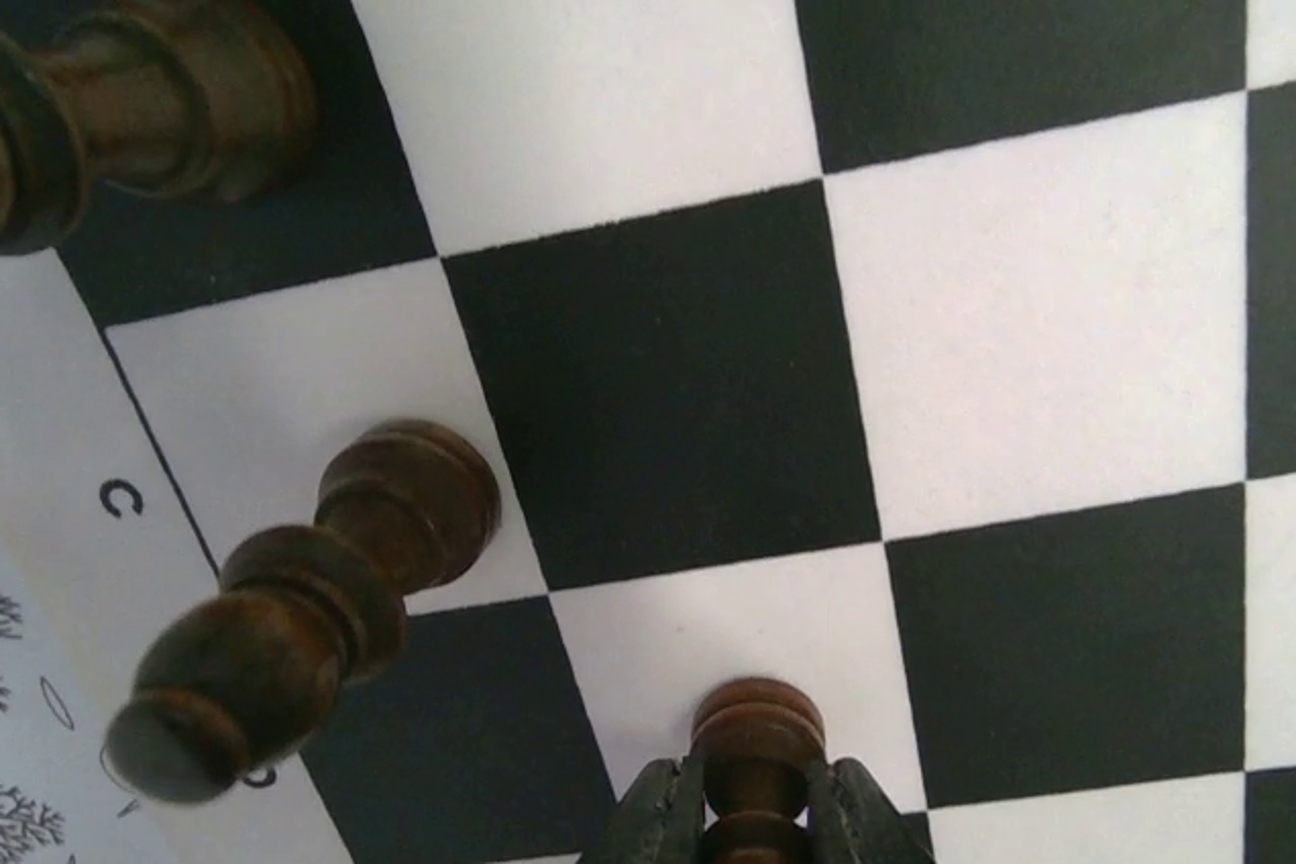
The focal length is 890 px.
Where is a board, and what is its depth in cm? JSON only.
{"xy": [995, 337], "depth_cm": 8.5}
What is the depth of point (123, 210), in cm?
8.3
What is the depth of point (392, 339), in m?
0.087
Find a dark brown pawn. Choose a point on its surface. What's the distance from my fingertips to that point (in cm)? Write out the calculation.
Where the fingertips would meet: pixel (754, 805), depth ≈ 9.5 cm
Dark brown pawn: pixel (292, 636), depth ≈ 6.2 cm
Ahead = object depth - fingertip depth = 6.2 - 9.5 = -3.3 cm
Right of the fingertips ≈ -3.3 cm
Down from the fingertips ≈ -2.4 cm
Distance = sqrt(ahead^2 + right^2 + down^2) = sqrt((-3.3)^2 + (-3.3)^2 + (-2.4)^2) = 5.2 cm
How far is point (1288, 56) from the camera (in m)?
0.074
